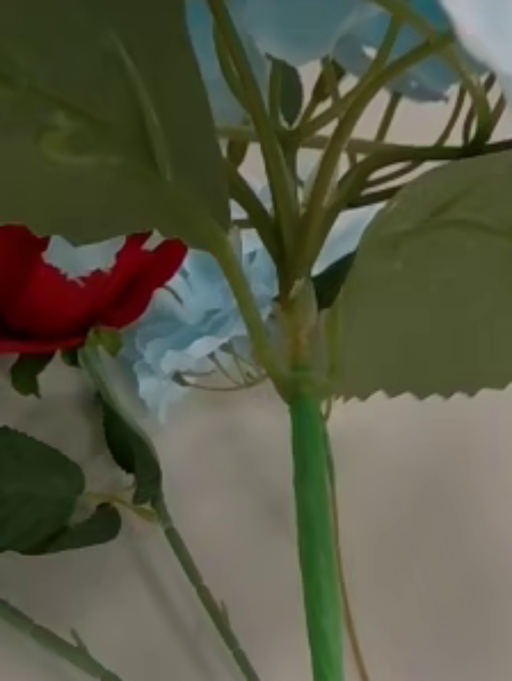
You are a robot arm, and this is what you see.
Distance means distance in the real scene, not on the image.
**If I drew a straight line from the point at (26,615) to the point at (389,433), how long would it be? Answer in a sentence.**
My estimate is 0.247 meters.

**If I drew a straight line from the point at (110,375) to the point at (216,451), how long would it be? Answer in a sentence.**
My estimate is 0.072 meters.

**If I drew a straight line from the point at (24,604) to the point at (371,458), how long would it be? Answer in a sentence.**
My estimate is 0.222 meters.

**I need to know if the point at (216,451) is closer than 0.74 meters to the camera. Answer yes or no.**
yes

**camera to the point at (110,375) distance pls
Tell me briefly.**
About 0.371 meters from the camera.

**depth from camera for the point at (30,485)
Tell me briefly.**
Close to 0.314 meters.

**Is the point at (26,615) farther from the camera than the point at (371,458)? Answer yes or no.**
no

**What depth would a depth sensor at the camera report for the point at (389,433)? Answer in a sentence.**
It's 0.511 meters away.

